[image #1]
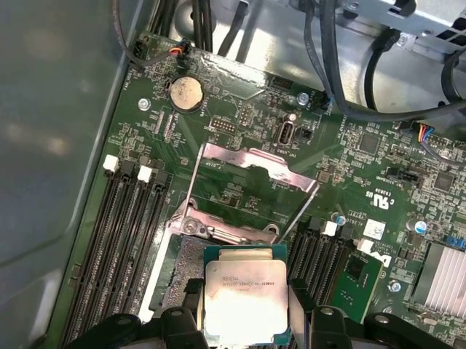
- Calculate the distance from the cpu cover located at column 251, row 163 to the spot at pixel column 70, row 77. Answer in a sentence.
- The spot at pixel column 70, row 77 lies at a distance from the cpu cover located at column 251, row 163 of about 10.9 cm.
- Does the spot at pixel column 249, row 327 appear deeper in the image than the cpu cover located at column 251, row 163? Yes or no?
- no
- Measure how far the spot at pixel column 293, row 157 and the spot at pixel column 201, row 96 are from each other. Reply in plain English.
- Straight-line distance, the spot at pixel column 293, row 157 to the spot at pixel column 201, row 96: 7.0 cm.
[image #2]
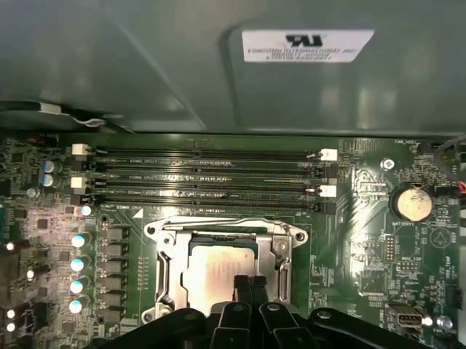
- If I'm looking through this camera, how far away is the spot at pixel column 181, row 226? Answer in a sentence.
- From the viewpoint of this photo, the spot at pixel column 181, row 226 is 18.2 cm away.
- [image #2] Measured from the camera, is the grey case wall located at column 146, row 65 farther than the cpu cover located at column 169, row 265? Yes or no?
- no
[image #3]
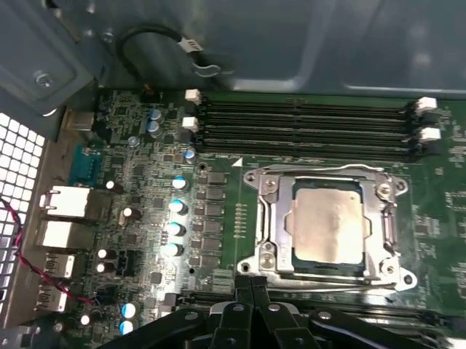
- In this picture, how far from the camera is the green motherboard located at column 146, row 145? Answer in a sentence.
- The depth of the green motherboard located at column 146, row 145 is 19.8 cm.
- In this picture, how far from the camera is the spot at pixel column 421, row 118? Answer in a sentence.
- The scene depth at the spot at pixel column 421, row 118 is 17.6 cm.
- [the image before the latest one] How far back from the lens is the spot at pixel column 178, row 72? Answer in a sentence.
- The depth of the spot at pixel column 178, row 72 is 9.4 cm.
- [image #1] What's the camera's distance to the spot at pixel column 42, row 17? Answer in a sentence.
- From the look of it, the spot at pixel column 42, row 17 is 10.0 cm from the camera.
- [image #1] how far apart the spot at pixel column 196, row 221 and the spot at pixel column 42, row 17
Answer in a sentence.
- In the real scene, the spot at pixel column 196, row 221 and the spot at pixel column 42, row 17 are separated by 12.3 cm, point to point.
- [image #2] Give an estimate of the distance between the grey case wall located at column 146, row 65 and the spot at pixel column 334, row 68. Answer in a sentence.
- The distance from the grey case wall located at column 146, row 65 to the spot at pixel column 334, row 68 is 5.7 cm.
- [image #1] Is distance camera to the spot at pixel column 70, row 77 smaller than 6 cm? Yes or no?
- no
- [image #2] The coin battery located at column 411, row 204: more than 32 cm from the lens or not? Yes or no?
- no
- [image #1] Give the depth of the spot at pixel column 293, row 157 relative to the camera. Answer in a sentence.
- The camera is separated from the spot at pixel column 293, row 157 by 18.8 cm.
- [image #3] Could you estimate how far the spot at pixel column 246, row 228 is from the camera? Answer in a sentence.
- The distance from the camera to the spot at pixel column 246, row 228 comes out to 17.9 cm.
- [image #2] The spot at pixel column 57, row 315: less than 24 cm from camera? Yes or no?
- yes
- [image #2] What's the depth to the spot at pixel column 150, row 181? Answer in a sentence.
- The scene depth at the spot at pixel column 150, row 181 is 18.5 cm.
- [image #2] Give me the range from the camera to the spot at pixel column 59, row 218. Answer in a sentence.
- Seen from the camera, the spot at pixel column 59, row 218 lies at a depth of 19.0 cm.
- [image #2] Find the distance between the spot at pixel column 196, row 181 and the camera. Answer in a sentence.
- The spot at pixel column 196, row 181 has a depth from the camera of 18.3 cm.
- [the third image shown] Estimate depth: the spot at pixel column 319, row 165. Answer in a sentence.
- Measured from the camera, the spot at pixel column 319, row 165 is 18.5 cm away.
